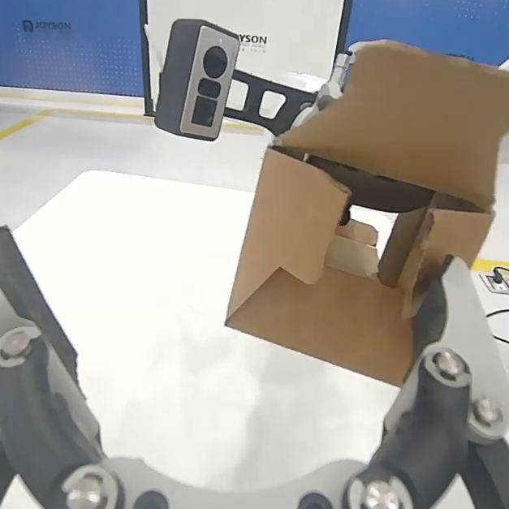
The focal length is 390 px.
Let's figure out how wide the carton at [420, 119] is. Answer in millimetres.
77 mm

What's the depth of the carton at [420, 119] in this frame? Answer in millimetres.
92 mm

